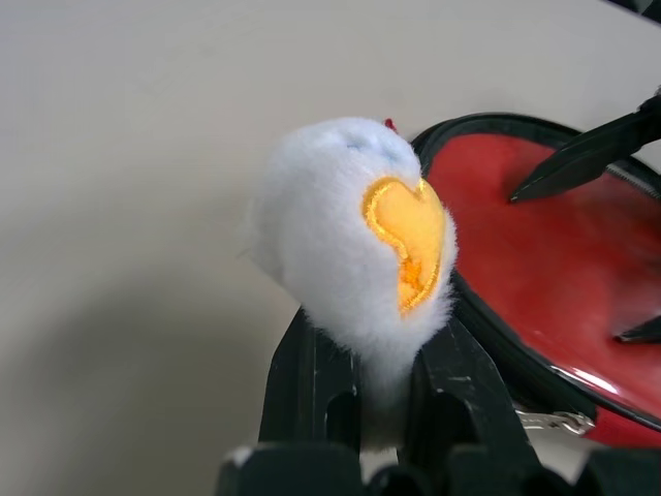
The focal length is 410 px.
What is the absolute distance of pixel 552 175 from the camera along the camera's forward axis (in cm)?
19.5

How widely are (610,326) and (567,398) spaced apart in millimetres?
53

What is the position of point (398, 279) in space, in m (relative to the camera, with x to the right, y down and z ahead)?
(0.010, 0.004, 0.063)

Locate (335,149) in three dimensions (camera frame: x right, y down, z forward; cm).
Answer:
(0.1, -1.7, 6.7)

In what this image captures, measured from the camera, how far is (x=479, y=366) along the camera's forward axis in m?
0.063

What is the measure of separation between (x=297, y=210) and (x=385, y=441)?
4.1 centimetres

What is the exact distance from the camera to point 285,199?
2.64 inches

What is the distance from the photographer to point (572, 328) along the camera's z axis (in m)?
0.163

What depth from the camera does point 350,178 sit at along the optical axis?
6.3 centimetres

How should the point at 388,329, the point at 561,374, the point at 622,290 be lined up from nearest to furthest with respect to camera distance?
the point at 388,329 → the point at 561,374 → the point at 622,290

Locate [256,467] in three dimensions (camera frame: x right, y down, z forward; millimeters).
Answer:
(-9, 27, 50)

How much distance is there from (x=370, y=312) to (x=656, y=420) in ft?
0.450

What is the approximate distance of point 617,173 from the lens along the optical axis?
0.231m

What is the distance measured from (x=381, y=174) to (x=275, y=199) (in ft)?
0.060

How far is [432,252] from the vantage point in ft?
0.221

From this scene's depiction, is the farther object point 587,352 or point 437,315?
point 587,352

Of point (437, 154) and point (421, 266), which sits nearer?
point (421, 266)

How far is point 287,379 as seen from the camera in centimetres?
6.0

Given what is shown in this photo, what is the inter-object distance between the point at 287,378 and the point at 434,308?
2.6cm

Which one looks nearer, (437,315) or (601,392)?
(437,315)

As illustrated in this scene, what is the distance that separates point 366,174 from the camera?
2.55 inches

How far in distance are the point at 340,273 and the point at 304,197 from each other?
1.3 centimetres

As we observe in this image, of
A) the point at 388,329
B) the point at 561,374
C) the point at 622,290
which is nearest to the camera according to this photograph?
the point at 388,329
